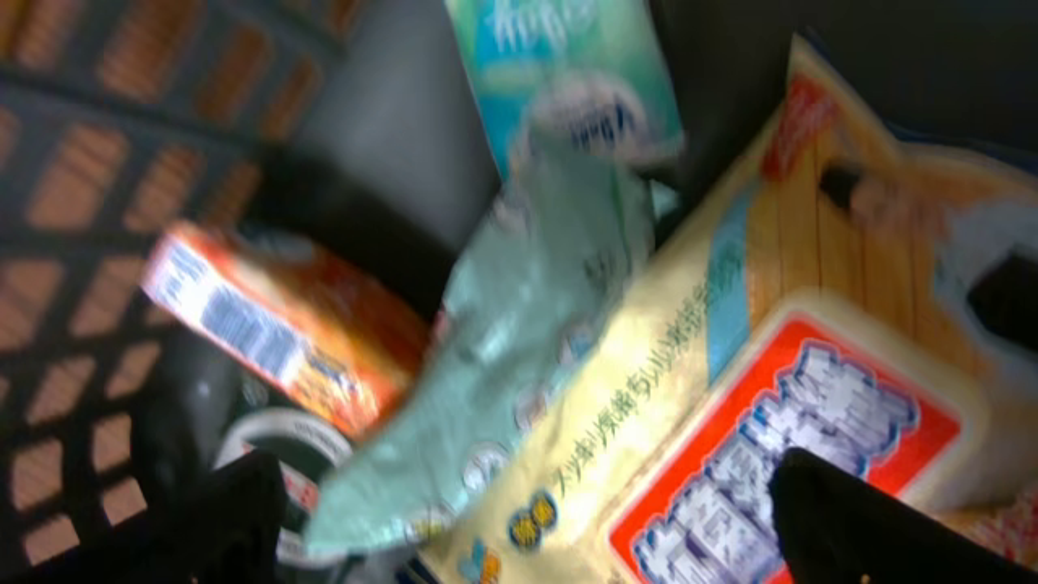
**Question:** Is a leftward move in the image the correct choice for getting from the barcode at (x=239, y=323) to the pale green packet at (x=560, y=55)?
**Answer:** No

**Question:** Would recording the width of the barcode at (x=239, y=323) in place of the width of the orange packet at (x=294, y=310) underestimate or overestimate the true width of the orange packet at (x=294, y=310)?
**Answer:** Underestimate

**Question:** Which direction, left or right, would the barcode at (x=239, y=323) need to go to end up on the other side of the pale green packet at (x=560, y=55) as seen by the camera?
**Answer:** Right

**Question:** Would placing the barcode at (x=239, y=323) require more free space than placing the orange packet at (x=294, y=310)?
**Answer:** No

